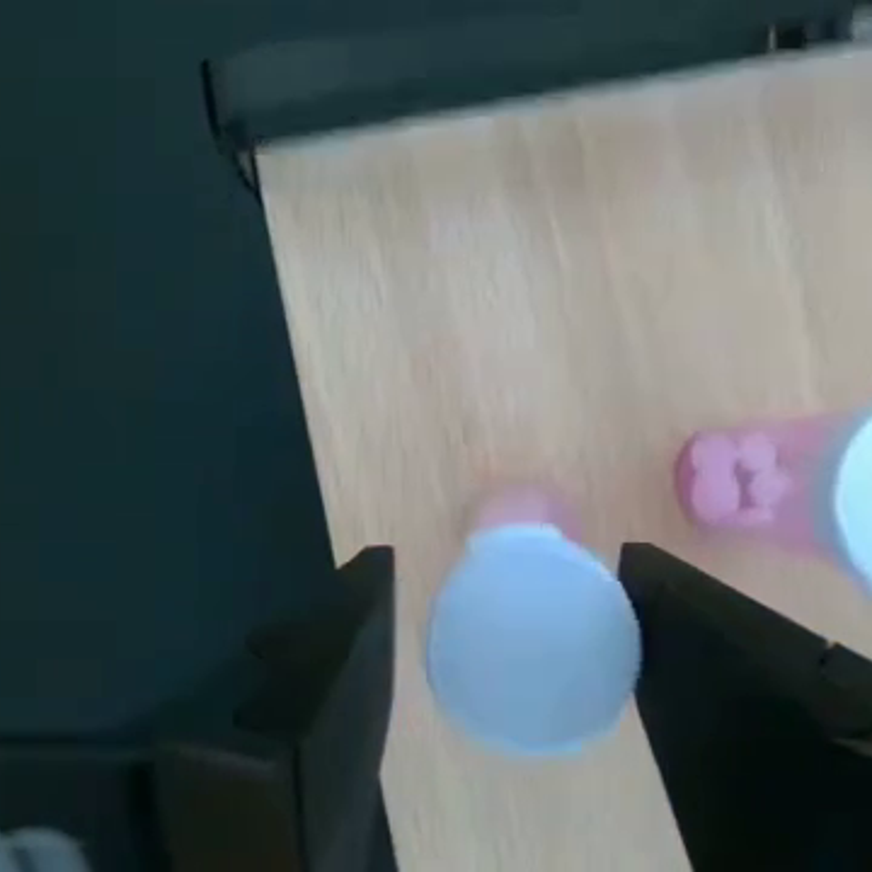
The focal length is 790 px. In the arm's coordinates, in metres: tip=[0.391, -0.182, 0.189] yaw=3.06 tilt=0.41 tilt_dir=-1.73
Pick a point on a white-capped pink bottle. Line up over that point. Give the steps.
White-capped pink bottle: at (536, 635)
Going straight down, the gripper lands at: (504, 574)
Gap right in the picture: about 0.000 m
Gap up in the picture: about -0.004 m
Picture right, in the arm's axes = (cos(yaw), sin(yaw)) = (cos(3.06), sin(3.06)) = (-0.997, 0.082)
Picture up, in the arm's axes = (-sin(yaw), cos(yaw)) = (-0.082, -0.997)
Move = gap right * picture right + gap up * picture up = 0.000 * (-0.997, 0.082) + (-0.004) * (-0.082, -0.997) = (0.000, 0.004) m
Target = tip + move = (0.391, -0.182) + (0.000, 0.004) = (0.391, -0.178) m
Distance to move = sqrt(0.000^2 + 0.004^2) = 0.004 m
Lined up to begin with (within 0.02 m)? 0.004 < 0.02, so yes
